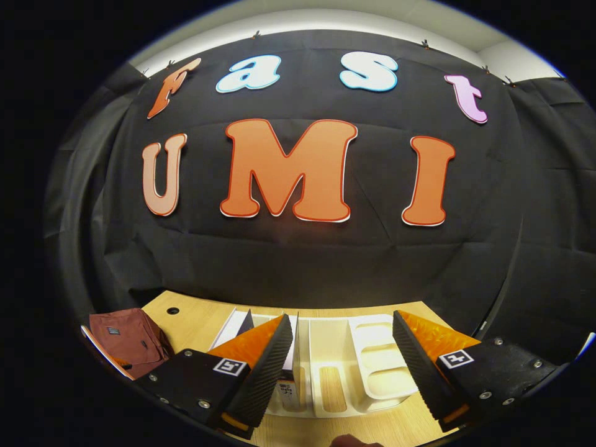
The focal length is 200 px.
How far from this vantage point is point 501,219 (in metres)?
0.445

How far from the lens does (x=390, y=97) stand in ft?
1.331

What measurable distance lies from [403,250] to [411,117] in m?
0.448

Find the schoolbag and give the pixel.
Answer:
[127, 338]

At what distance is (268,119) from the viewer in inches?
17.89

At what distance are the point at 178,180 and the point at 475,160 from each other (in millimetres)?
921

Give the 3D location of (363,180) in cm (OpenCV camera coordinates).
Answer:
(16.0, -12.4, 47.1)

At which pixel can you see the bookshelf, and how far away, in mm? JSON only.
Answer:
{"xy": [338, 366], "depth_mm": 357}

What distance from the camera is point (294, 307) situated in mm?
665

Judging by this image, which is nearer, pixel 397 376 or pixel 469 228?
pixel 397 376

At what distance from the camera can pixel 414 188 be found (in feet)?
1.515

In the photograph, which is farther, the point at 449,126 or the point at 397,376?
the point at 449,126

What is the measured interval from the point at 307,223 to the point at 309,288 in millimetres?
259

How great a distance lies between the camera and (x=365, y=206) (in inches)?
19.45

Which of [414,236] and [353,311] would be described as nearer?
[414,236]

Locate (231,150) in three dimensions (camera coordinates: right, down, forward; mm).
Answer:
(-184, -217, 483)

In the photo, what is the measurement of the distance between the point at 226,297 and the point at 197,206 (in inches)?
14.97

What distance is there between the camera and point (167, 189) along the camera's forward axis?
1.776 feet

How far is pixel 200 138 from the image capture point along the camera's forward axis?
0.484 meters
